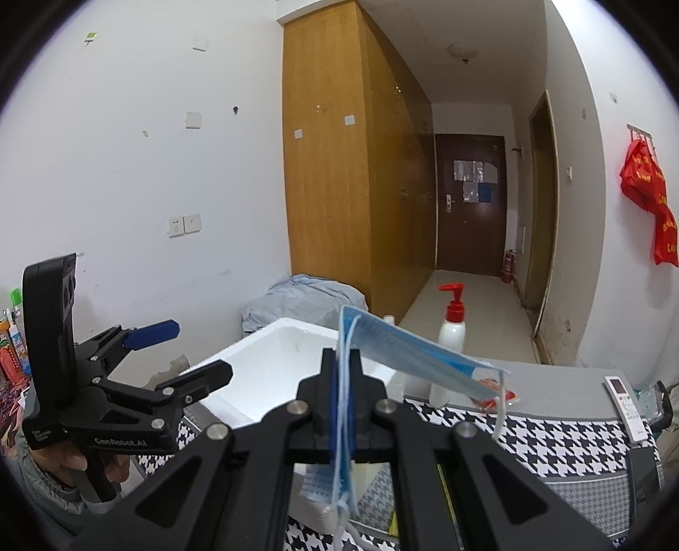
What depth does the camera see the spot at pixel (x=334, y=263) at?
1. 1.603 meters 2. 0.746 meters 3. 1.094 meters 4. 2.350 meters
1
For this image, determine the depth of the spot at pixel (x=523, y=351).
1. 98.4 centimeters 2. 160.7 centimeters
2
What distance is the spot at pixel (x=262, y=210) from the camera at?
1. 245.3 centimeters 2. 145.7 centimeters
2
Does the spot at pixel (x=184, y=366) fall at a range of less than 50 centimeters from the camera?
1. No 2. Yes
1
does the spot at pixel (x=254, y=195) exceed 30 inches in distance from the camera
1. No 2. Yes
2
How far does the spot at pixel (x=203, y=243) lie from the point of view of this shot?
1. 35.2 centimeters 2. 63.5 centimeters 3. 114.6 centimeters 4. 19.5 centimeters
3
